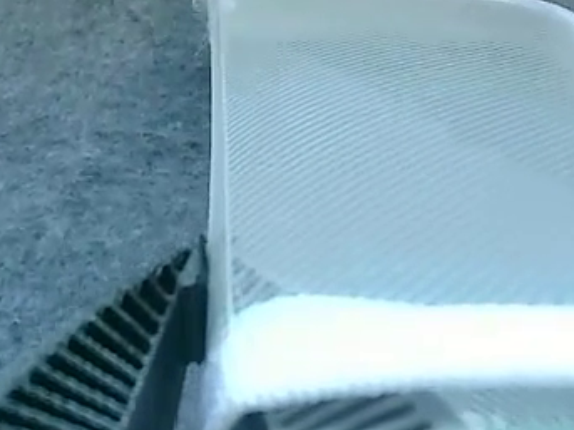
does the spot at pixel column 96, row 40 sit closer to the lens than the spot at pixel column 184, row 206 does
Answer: No.
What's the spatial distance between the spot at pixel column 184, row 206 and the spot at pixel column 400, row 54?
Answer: 8.8 cm.
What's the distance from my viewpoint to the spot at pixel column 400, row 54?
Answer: 25.3 cm.
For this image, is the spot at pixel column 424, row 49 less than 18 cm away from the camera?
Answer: No.
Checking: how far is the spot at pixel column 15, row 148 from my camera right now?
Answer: 26.7 cm.
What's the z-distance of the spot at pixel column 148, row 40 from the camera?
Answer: 29.0 cm.
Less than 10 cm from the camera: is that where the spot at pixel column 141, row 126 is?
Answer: No.
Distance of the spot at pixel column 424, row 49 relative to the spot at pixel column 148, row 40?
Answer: 10.7 cm.
